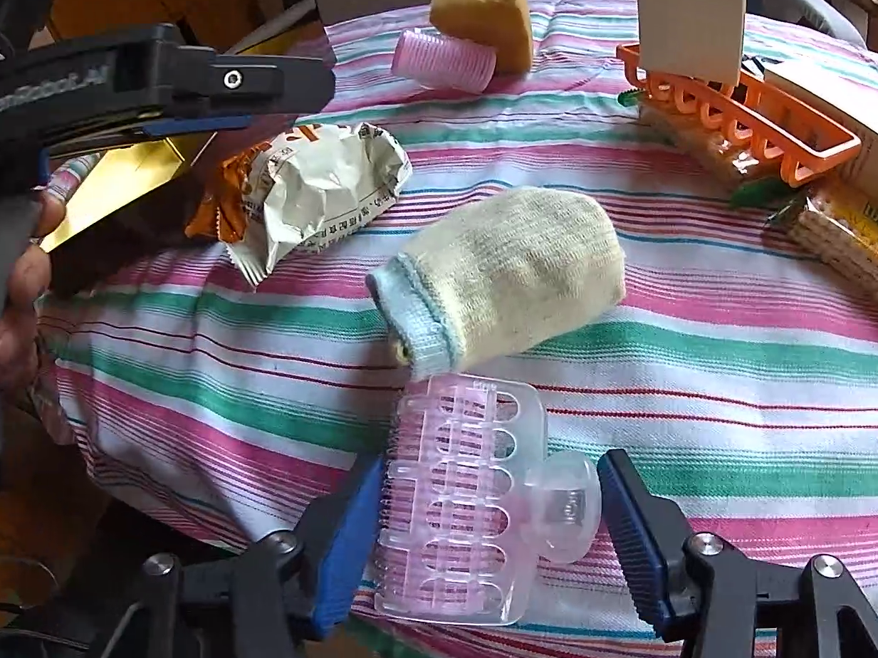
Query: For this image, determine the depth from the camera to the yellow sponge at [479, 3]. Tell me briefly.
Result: Around 0.215 m.
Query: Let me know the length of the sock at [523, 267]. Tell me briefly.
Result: My estimate is 0.068 m.
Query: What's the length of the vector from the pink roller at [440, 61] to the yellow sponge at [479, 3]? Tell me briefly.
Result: My estimate is 0.049 m.
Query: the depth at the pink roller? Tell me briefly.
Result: Around 0.228 m.
